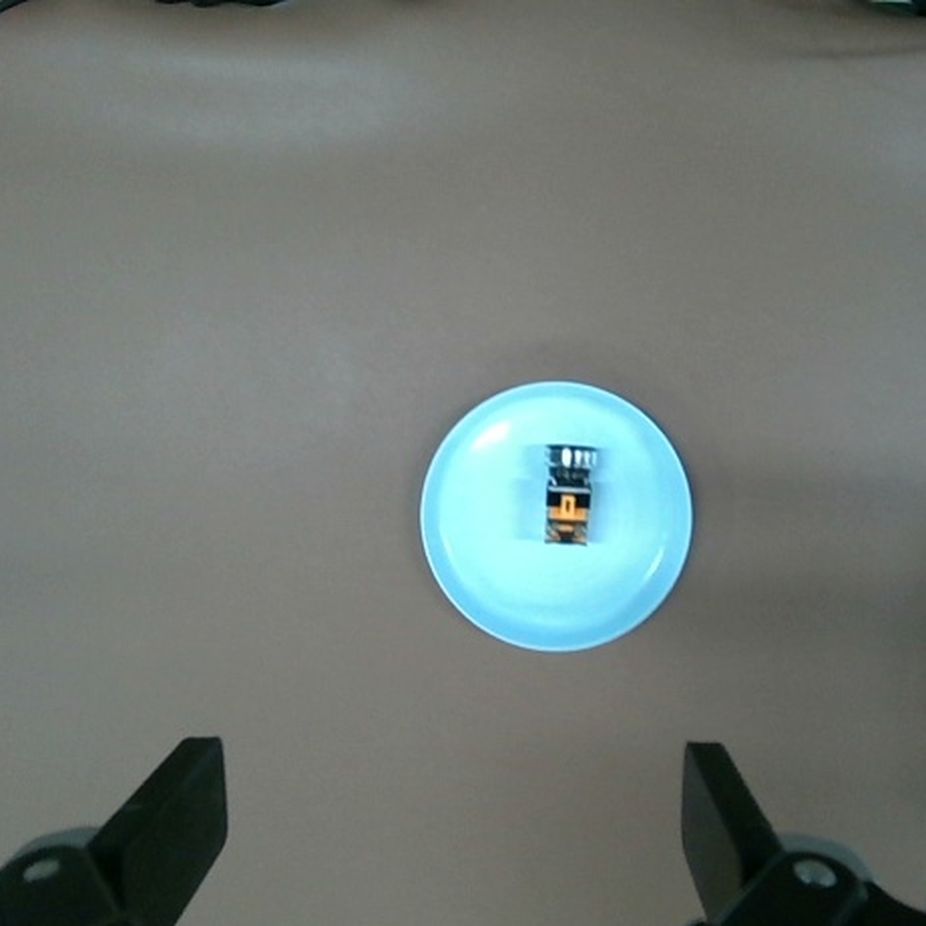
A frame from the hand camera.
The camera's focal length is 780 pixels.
According to the wrist camera, the switch near column 569, row 493 sits relative to the claw's center line at 2.9 cm up.
Along the gripper's pointing direction, the switch near column 569, row 493 lies ahead of the fingertips by 35.8 cm.
Measured sideways from the fingers, the position of the switch near column 569, row 493 is 5.4 cm right.
